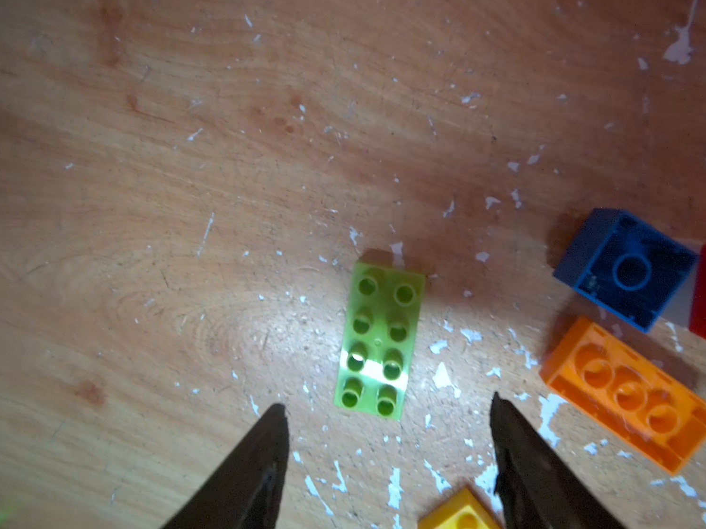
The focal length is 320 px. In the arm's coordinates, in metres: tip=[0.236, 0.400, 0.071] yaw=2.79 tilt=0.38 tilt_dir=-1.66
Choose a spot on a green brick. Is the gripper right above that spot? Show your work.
Green brick: pixel (385, 293)
Spot straight below the gripper: (402, 351)
Gap right in the picture ≈ -0.008 m
Gap up in the picture ≈ 0.024 m
Picture right, in the arm's axes = (cos(yaw), sin(yaw)) = (cos(2.79), sin(2.79)) = (-0.939, 0.344)
Picture up, in the arm's axes = (-sin(yaw), cos(yaw)) = (-0.344, -0.939)
Move = gap right · picture right + gap up · picture up = -0.008 · (-0.939, 0.344) + 0.024 · (-0.344, -0.939) = (-0.001, -0.025) m
Goal = tip + move = (0.236, 0.400) + (-0.001, -0.025) = (0.235, 0.375) m
Distance to move = √((-0.001)² + (-0.025)²) = 0.025 m
Lined up (within 0.02 m)? 0.025 ≥ 0.02, so no
